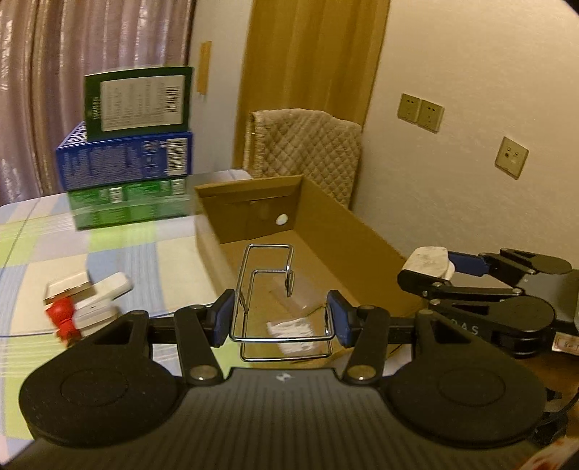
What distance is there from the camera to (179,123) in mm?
444

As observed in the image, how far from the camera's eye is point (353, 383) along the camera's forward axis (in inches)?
2.26

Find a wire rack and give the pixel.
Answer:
(269, 289)

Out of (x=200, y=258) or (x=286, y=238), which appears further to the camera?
(x=286, y=238)

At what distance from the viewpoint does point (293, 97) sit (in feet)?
2.436

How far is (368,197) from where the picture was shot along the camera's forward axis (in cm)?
100.3

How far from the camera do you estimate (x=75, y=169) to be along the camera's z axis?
0.384 m

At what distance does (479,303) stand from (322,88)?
81.2 cm

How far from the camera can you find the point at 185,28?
1023 millimetres

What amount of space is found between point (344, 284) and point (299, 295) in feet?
0.322

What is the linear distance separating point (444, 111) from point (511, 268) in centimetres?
69.2

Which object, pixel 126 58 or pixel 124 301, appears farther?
pixel 126 58

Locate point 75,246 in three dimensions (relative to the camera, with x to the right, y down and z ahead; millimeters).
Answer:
(-412, 33, 418)

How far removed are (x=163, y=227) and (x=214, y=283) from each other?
7.91 inches

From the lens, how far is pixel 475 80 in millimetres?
534

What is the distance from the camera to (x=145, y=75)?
36.0 cm

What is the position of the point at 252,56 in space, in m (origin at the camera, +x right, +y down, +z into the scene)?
(-0.085, -0.461, 0.613)

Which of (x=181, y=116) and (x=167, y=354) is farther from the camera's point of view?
(x=181, y=116)
